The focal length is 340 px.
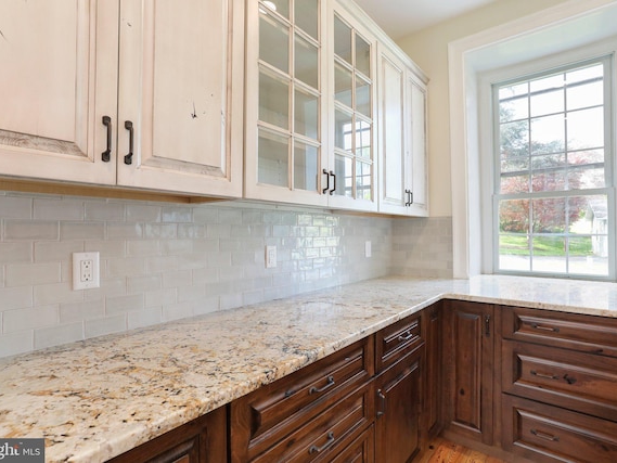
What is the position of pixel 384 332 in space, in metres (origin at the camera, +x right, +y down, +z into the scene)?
(0.32, 0.42, 1.41)

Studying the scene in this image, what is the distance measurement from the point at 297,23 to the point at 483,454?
237cm

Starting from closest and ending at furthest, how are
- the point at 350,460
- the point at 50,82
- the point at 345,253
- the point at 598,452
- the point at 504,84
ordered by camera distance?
the point at 50,82 < the point at 350,460 < the point at 598,452 < the point at 345,253 < the point at 504,84

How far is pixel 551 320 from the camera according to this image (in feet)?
5.31

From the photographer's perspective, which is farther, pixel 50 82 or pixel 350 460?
pixel 350 460

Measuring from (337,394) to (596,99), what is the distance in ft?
8.65

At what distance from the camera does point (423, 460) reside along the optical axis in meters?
1.79

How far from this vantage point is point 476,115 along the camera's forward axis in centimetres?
266

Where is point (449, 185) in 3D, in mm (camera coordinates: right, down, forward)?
(1049, -338, 2496)

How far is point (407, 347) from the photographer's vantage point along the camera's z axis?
5.23 ft

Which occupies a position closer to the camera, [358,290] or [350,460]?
[350,460]

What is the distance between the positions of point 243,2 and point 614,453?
7.91 feet

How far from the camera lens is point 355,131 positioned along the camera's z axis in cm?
179

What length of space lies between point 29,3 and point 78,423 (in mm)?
883

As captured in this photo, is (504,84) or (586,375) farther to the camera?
(504,84)

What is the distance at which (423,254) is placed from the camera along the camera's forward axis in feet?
8.51

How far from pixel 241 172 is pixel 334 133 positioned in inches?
24.6

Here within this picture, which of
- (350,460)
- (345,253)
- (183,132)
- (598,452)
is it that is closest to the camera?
(183,132)

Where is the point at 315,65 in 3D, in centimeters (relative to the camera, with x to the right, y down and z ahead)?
(3, -75, 154)

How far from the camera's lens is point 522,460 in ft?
5.63

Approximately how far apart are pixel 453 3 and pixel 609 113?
1.28 meters

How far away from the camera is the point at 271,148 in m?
1.33

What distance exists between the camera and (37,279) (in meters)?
1.02
